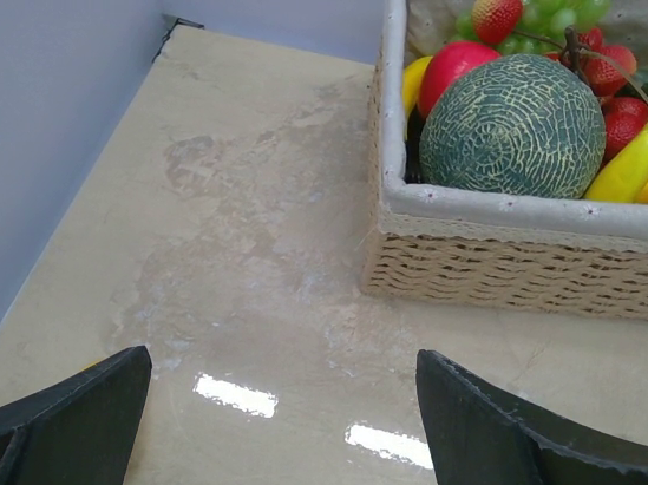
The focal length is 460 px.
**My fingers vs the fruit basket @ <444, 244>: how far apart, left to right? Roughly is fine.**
Right: 4 in.

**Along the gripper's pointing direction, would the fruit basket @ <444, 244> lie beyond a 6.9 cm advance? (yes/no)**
Yes.

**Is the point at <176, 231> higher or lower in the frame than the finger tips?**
Higher.

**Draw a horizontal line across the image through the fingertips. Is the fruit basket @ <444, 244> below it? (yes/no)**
No.

